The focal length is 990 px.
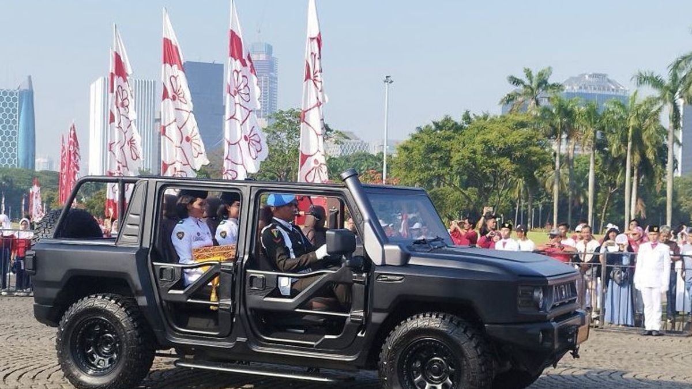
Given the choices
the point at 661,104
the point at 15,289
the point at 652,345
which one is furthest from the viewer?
the point at 661,104

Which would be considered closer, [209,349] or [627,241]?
[209,349]

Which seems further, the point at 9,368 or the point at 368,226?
the point at 9,368

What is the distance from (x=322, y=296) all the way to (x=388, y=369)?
2.67 ft

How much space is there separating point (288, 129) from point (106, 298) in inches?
2493

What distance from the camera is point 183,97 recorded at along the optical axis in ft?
86.2

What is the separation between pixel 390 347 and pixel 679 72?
55.4 m

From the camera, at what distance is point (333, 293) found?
26.8ft

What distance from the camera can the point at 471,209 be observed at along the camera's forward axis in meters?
70.9

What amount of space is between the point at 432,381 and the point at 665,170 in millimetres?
72904

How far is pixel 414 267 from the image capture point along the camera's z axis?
789 centimetres

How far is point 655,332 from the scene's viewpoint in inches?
622

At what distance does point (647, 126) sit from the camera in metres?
68.0

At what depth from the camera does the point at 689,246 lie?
17.9 meters

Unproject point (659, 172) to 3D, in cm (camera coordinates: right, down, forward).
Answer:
(2347, -164, 7375)

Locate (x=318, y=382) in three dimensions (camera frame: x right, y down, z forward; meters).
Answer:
(-0.26, 1.79, 9.38)

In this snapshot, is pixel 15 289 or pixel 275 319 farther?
pixel 15 289

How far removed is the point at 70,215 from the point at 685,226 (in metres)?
14.8

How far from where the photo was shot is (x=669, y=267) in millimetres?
15797

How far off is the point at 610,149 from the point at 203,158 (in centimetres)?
5168

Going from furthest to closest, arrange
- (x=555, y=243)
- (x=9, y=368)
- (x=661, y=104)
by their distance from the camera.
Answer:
1. (x=661, y=104)
2. (x=555, y=243)
3. (x=9, y=368)

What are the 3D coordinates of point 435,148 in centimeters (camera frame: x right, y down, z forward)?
(624, -317, 6862)

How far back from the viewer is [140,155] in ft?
90.3
